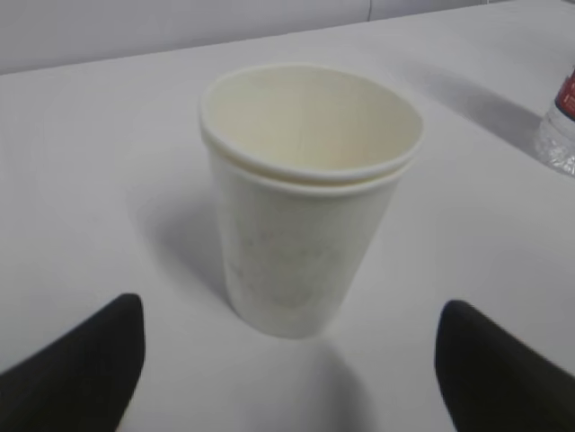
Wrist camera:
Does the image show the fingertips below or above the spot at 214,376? Above
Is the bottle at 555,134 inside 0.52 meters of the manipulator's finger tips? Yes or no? Yes
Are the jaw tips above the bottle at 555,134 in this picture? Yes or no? No
